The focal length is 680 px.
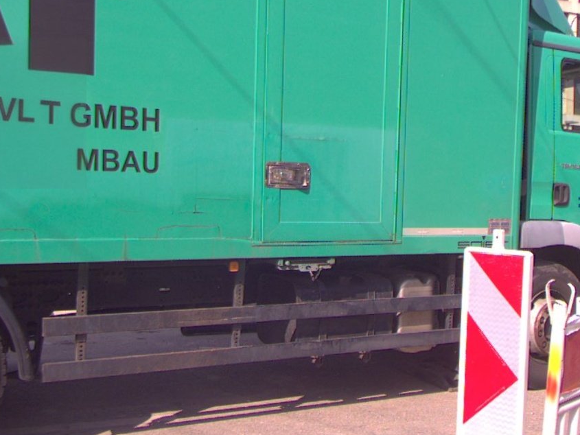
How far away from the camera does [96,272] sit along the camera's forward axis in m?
3.76

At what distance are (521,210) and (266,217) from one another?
2412 millimetres

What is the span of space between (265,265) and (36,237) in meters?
1.40

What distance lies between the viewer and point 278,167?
14.0ft

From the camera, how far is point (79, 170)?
12.0ft

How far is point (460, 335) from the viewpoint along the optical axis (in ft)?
9.90

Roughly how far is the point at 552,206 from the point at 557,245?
1.04ft

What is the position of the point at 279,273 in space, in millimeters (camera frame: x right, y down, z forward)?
(-72, 342, 4310)

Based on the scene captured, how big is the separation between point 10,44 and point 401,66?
2565 mm

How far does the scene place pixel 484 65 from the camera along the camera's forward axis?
5.05m

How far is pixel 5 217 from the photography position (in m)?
3.47

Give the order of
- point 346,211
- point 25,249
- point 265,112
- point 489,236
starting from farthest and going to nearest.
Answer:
point 489,236
point 346,211
point 265,112
point 25,249

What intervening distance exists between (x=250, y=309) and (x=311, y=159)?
1.22 m

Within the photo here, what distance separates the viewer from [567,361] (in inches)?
111

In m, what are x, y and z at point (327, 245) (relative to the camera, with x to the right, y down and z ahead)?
(0.24, 0.18, 4.48)

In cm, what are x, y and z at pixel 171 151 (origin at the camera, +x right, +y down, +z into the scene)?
(-70, -37, 392)

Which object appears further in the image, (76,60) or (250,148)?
(250,148)

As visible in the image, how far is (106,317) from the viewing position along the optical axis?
4501mm

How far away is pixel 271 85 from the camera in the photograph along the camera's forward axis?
13.7ft

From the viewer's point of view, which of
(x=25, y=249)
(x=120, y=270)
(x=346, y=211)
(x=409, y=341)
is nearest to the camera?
(x=409, y=341)

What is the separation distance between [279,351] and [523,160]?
2563mm

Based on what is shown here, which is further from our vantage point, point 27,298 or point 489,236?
point 489,236

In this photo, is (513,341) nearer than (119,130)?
Yes
